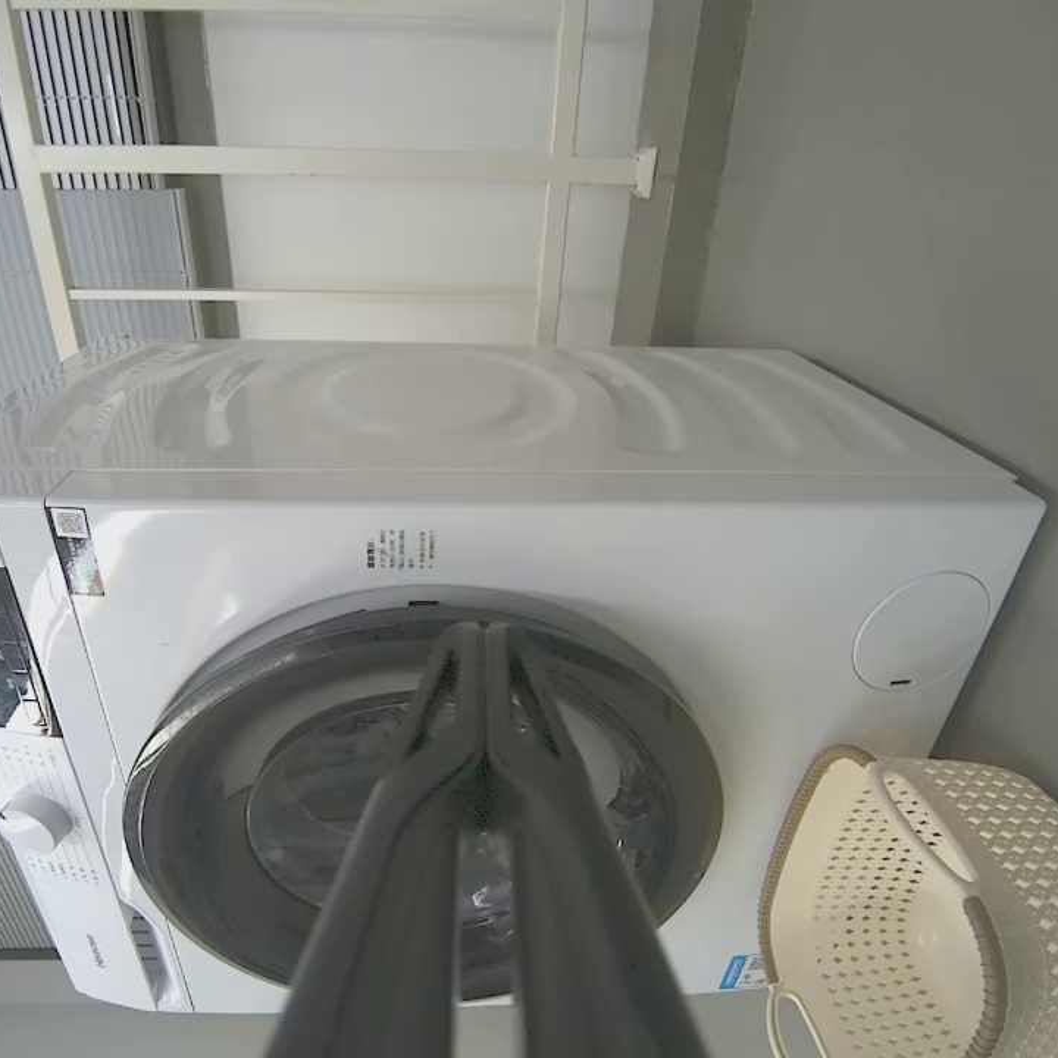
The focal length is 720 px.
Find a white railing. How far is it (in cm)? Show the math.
Location: (41, 159)
Opposite edges: (17, 179), (656, 160)
Apparent size = √((656 - 17)² + (179 - 160)²) = 639 px
Real size ≈ 88.9 cm
Distance = focal length × real size / apparent size = 720 × 88.9 / 639 = 100.2 cm
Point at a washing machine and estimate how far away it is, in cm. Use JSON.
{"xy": [199, 538], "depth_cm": 43.8}
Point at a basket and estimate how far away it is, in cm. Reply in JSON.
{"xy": [1027, 979], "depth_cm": 36.5}
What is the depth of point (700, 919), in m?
0.66
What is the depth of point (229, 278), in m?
1.11
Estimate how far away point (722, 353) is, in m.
0.74
